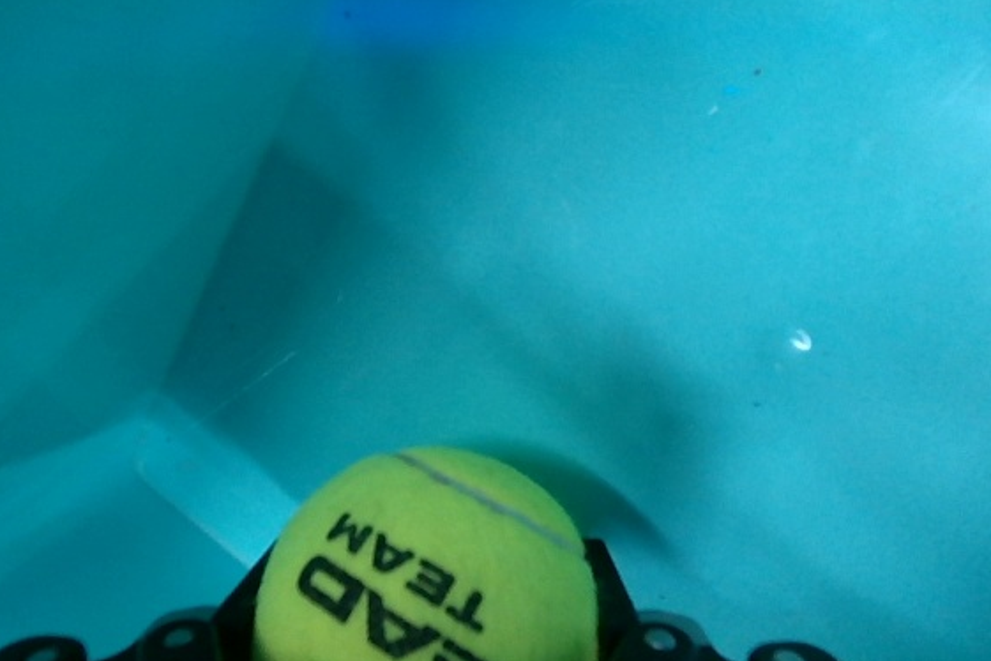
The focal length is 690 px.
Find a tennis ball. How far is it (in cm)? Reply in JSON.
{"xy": [424, 610], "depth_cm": 10.9}
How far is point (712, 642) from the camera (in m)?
0.166
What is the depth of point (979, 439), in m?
0.129
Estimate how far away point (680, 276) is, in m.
0.135
